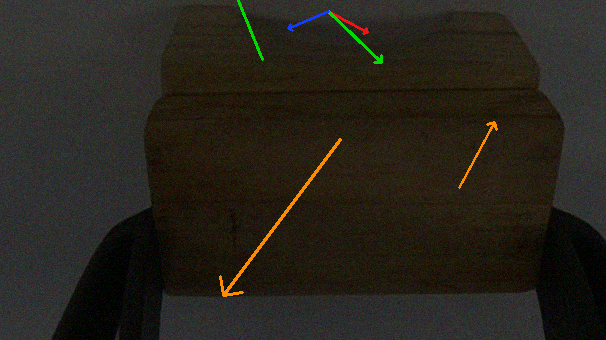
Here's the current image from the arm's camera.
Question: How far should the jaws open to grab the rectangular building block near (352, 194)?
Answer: approximately 3.5 cm

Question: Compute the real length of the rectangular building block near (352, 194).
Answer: approximately 6.7 cm

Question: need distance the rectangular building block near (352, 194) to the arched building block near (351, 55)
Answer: approximately 2.4 cm

